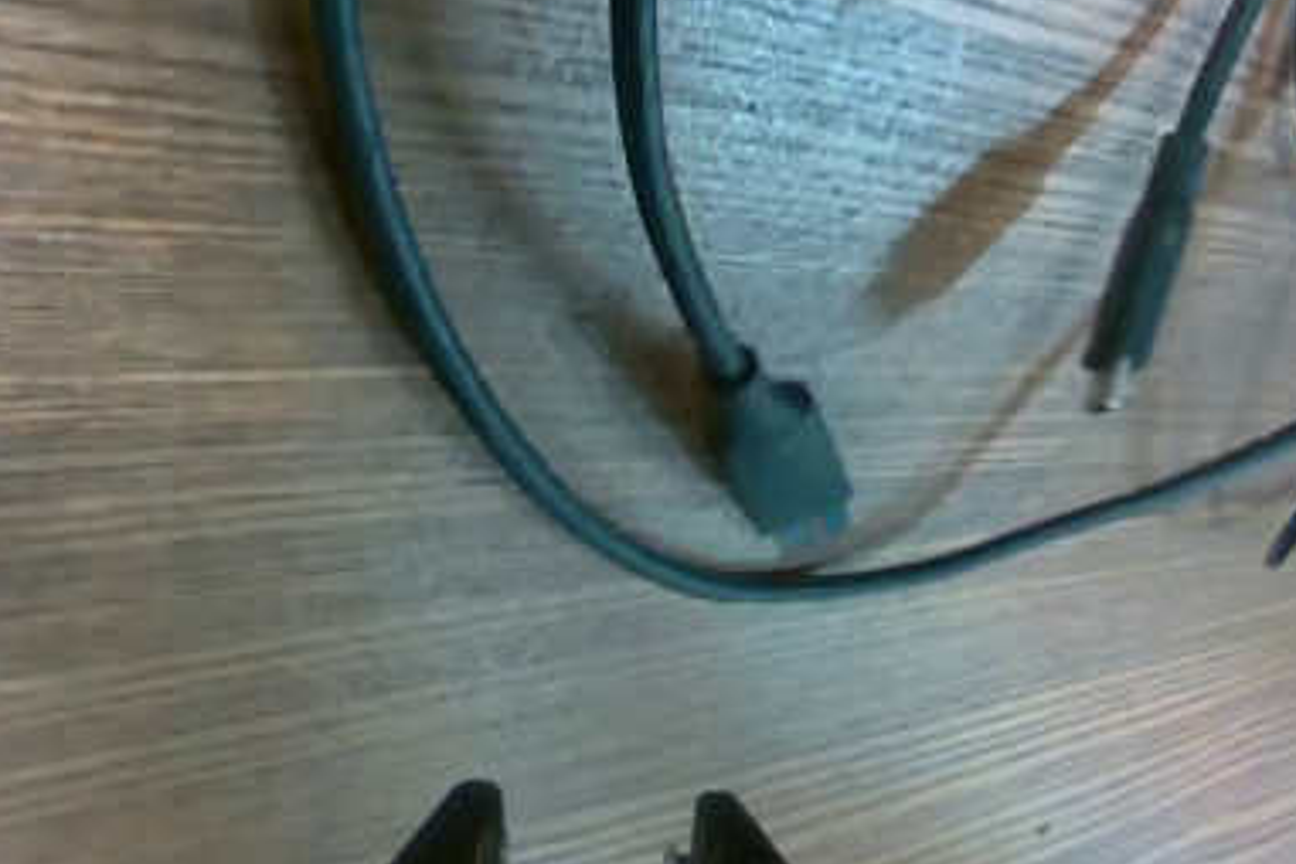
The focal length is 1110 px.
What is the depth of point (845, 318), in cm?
15.1
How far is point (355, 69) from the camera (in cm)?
9.6
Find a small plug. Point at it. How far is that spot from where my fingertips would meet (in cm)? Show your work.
Where the fingertips would meet: at (600, 842), depth ≈ 9.5 cm
Small plug: at (1148, 260), depth ≈ 17.6 cm
Forward = object depth - fingertip depth = 17.6 - 9.5 = 8.1 cm
Right of the fingertips ≈ 8.7 cm
Down from the fingertips ≈ -6.5 cm
Straight-line distance = √(forward² + right² + down²) = √(8.1² + 8.7² + (-6.5)²) = 13.5 cm
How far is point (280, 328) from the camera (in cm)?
10.8
